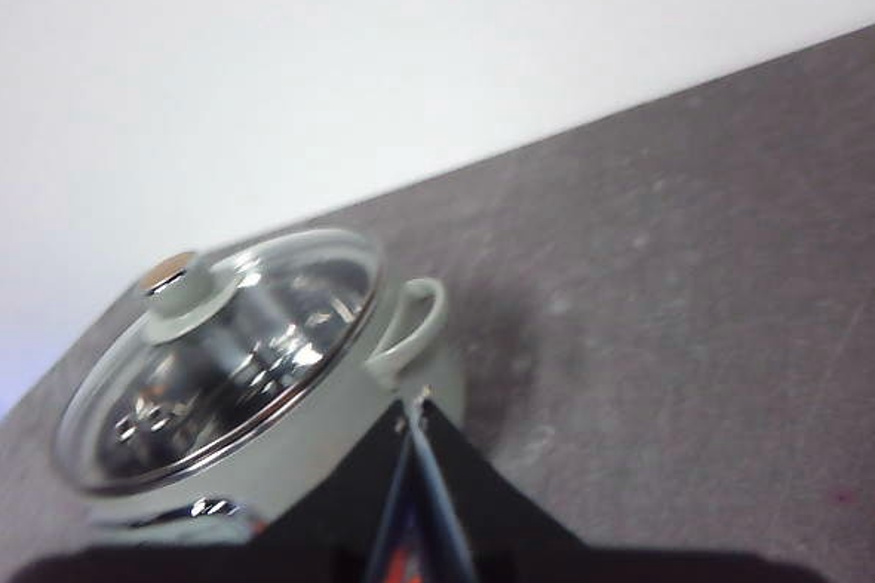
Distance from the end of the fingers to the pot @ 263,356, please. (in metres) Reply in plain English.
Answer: The distance from the fingertips to the pot @ 263,356 is 0.336 metres.
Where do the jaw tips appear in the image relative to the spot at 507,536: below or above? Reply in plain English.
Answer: In the image, the jaw tips are above the spot at 507,536.
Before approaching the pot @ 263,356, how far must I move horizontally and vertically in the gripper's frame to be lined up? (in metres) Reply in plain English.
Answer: Aligning the claw with the pot @ 263,356 in the gripper frame takes 0.100 metres to the left and 0.136 metres down.
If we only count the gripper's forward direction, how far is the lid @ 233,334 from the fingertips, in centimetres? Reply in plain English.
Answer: Ignoring sideways offset, the lid @ 233,334 is ahead of the fingertips along the approach axis by 28.9 centimetres.
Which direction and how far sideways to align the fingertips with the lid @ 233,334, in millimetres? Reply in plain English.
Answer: Lining my fingers up with the lid @ 233,334 takes a sideways move of 118 millimetres to the left.
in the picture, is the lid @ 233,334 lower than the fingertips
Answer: No.
